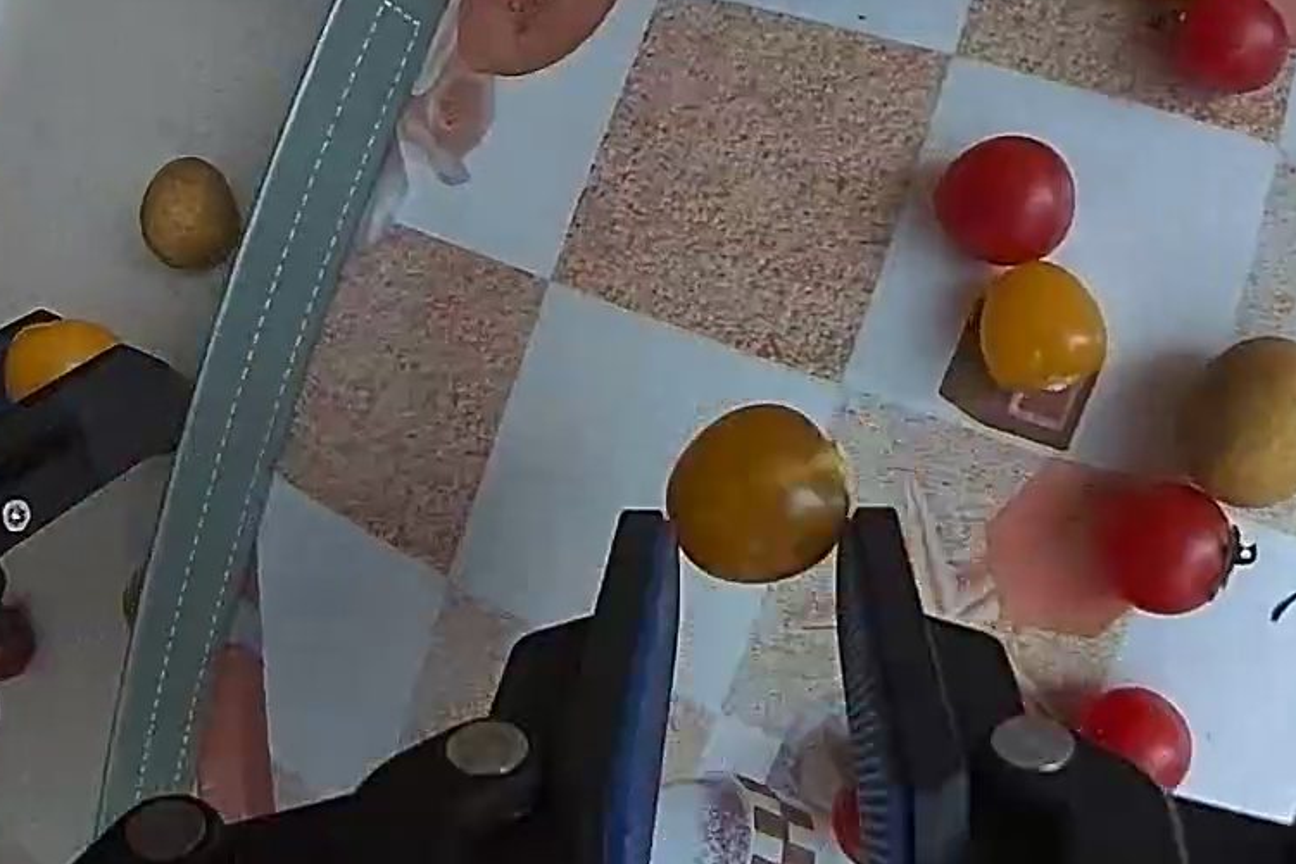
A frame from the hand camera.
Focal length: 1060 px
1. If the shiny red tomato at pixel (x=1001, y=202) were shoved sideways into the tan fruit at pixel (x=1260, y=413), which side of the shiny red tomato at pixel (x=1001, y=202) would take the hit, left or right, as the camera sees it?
right
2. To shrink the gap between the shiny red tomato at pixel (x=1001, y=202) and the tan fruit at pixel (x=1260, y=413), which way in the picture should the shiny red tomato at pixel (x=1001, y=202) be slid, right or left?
right
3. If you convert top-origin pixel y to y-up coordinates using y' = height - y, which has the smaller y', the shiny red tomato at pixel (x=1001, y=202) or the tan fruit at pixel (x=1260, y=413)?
the tan fruit
